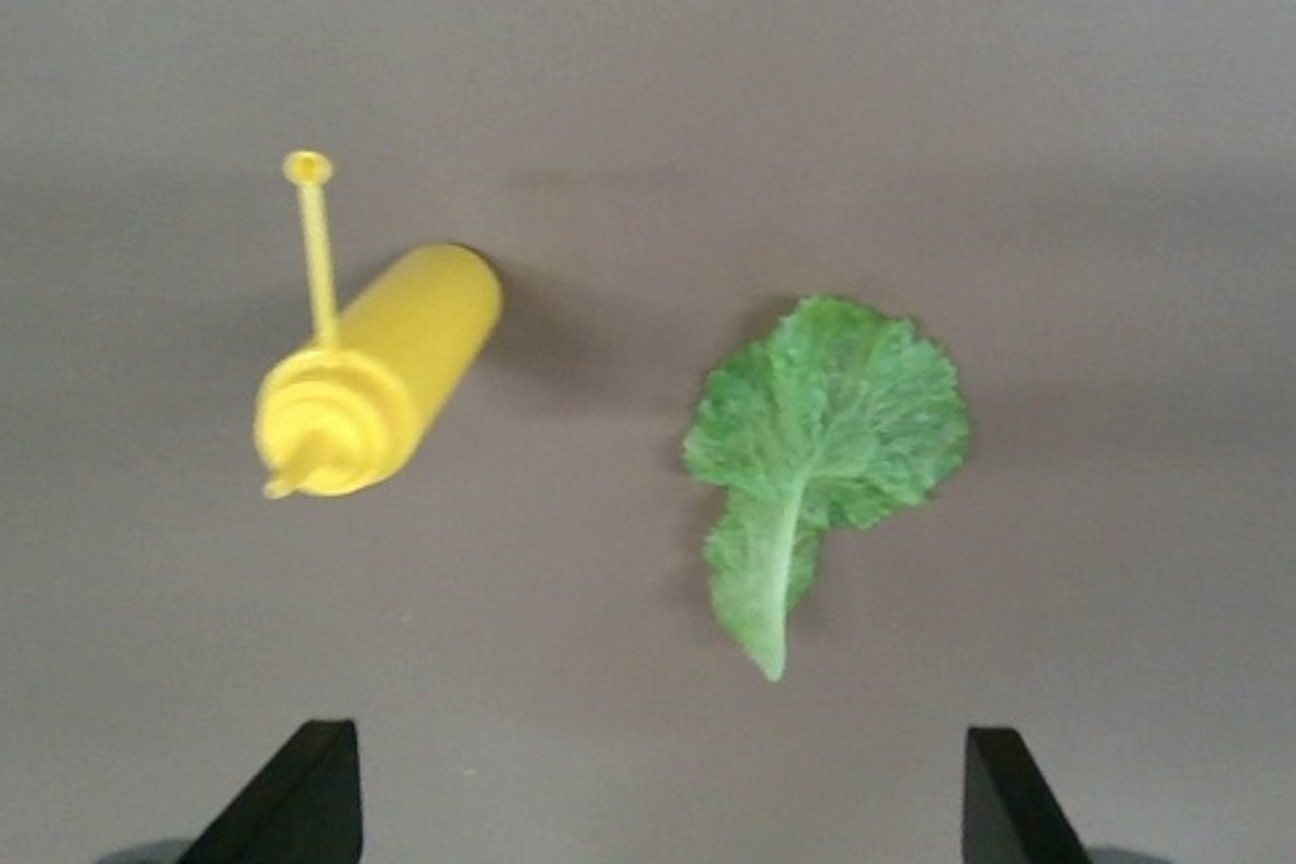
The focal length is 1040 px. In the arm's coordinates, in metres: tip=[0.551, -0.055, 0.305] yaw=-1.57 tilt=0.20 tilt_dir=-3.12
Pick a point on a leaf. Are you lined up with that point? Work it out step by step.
Leaf: at (830, 425)
Spot straight below the gripper: (702, 298)
Offset right in the picture ≈ 0.054 m
Offset up in the picture ≈ -0.054 m
Picture right, in the arm's axes = (cos(yaw), sin(yaw)) = (cos(-1.57), sin(-1.57)) = (0.001, -1.000)
Picture up, in the arm's axes = (-sin(yaw), cos(yaw)) = (1.000, 0.001)
Move = offset right × picture right + offset up × picture up = 0.054 × (0.001, -1.000) + (-0.054) × (1.000, 0.001) = (-0.054, -0.054) m
New position = tip + move = (0.551, -0.055) + (-0.054, -0.054) = (0.497, -0.109) m
Distance to move = √((-0.054)² + (-0.054)²) = 0.076 m
Lined up (within 0.02 m)? 0.076 ≥ 0.02, so no
